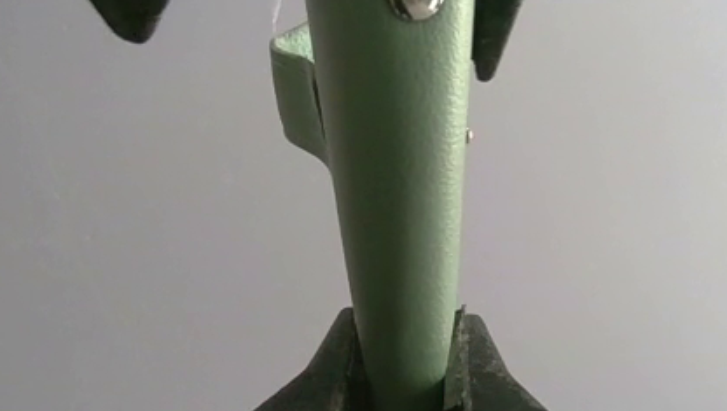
**Question:** Checking: how far is the spot at (86, 270) from my camera right now?
**Answer:** Approximately 633 mm

**Question:** Please report the distance between the lens and the spot at (270, 378).
**Answer:** Approximately 670 mm

**Question:** How far does the spot at (390, 203) sit from the spot at (270, 378)?
**Answer:** Approximately 604 mm

**Question:** the depth at the spot at (420, 410)?
**Answer:** Approximately 90 mm

**Question:** Estimate how far from the lens the spot at (579, 77) is.
**Answer:** Approximately 711 mm

